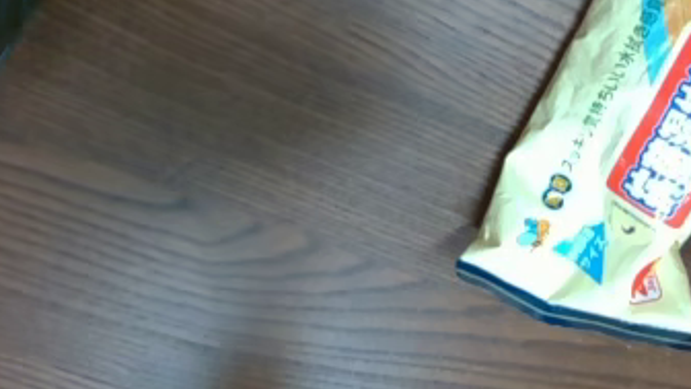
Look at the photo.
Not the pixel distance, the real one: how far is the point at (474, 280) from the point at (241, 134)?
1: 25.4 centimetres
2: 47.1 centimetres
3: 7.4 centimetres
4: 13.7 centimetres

4

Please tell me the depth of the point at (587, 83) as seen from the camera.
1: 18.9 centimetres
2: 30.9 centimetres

2

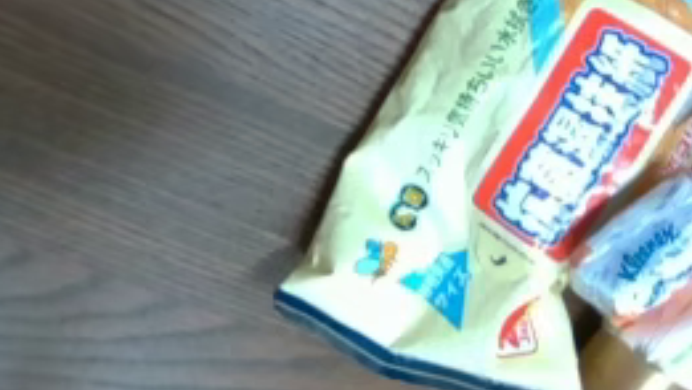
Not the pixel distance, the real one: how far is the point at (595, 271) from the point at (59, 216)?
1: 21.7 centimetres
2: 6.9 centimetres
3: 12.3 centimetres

1

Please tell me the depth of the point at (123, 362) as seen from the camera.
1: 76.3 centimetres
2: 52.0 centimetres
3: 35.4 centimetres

3

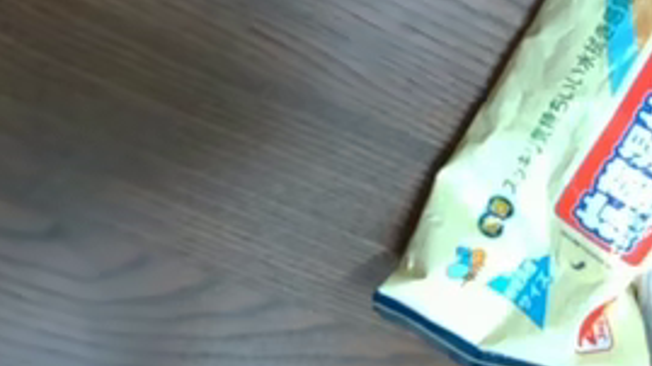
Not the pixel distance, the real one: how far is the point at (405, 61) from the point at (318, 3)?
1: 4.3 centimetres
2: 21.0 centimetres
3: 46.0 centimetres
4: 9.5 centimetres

1

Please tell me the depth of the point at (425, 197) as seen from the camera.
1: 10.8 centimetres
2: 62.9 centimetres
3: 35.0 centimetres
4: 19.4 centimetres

3

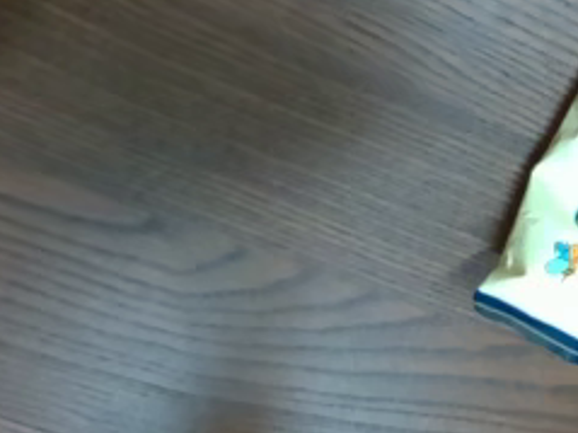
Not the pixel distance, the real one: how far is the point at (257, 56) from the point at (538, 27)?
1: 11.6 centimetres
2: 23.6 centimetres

1

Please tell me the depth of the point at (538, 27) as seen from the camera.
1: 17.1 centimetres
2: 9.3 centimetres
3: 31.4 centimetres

3

